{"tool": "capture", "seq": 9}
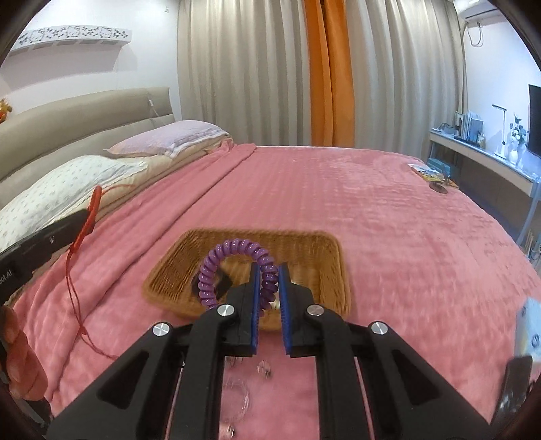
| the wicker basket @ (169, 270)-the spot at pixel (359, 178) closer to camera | wicker basket @ (169, 270) |
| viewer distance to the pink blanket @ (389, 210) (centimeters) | 52.3 |
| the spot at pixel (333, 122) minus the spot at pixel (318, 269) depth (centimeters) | 137.3 |
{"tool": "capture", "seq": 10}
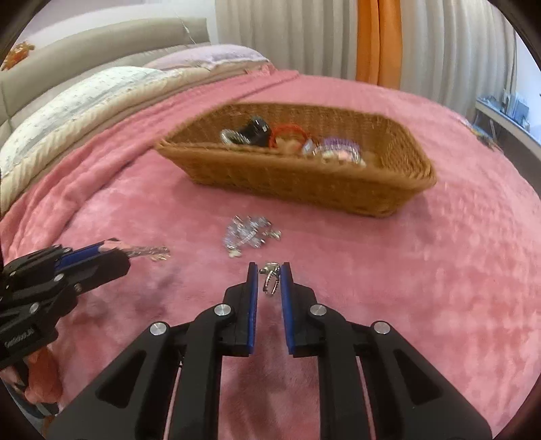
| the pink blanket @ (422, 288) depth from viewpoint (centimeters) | 12.4 |
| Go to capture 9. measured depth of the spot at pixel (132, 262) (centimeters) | 38.1 |
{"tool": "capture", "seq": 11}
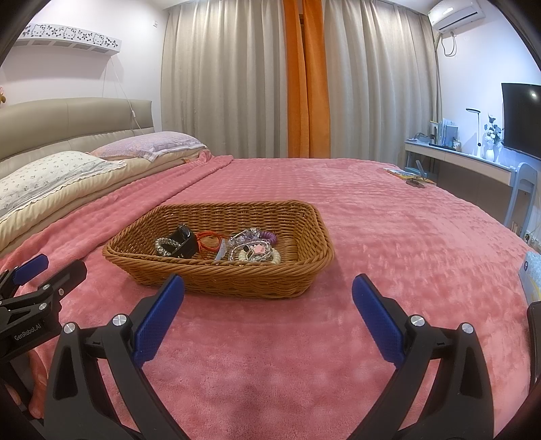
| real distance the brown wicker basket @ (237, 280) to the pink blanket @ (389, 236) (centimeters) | 28.3 |
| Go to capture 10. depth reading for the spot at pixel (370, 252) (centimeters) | 15.3 |
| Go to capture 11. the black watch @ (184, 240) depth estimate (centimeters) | 26.8 |
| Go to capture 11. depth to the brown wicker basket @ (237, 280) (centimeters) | 20.2 |
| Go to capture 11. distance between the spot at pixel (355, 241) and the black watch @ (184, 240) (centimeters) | 27.0 |
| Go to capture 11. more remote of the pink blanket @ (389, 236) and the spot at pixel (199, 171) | spot at pixel (199, 171) |
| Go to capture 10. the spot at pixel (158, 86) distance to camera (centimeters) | 48.9 |
